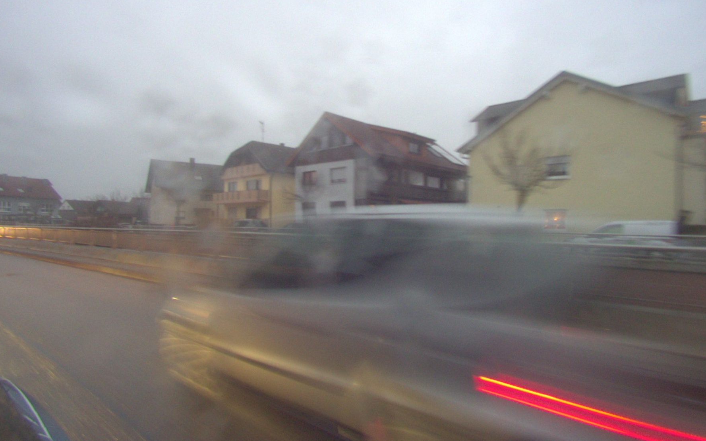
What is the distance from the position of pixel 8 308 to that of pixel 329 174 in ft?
88.2

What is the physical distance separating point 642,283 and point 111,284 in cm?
1098

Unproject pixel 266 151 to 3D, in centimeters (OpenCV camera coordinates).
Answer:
(-951, -744, 4337)

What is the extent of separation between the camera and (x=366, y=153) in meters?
29.7

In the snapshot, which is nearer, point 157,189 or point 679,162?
point 679,162

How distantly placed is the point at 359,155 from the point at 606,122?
16298 millimetres

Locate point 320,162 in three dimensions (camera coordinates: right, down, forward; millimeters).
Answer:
(-2861, -4854, 34105)

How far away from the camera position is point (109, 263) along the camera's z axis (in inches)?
509

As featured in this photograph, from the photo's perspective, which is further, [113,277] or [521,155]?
[521,155]

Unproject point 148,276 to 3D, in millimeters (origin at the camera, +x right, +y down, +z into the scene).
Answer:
(-5352, 1418, 10299)

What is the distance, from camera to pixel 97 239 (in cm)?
1443

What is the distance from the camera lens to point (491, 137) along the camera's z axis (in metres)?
23.9

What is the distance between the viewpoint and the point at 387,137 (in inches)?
1368

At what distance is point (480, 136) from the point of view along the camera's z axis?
24.0 m

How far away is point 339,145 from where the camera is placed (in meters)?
32.9

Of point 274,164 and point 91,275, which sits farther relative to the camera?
point 274,164

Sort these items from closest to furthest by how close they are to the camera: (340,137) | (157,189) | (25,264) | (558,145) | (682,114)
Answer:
(25,264), (682,114), (558,145), (340,137), (157,189)

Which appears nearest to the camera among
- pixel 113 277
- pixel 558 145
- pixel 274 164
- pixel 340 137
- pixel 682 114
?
pixel 113 277

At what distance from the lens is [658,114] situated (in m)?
18.7

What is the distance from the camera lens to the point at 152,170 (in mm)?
61985

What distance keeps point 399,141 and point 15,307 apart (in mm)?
29590

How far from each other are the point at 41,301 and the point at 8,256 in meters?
13.2

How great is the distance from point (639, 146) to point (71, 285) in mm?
23353
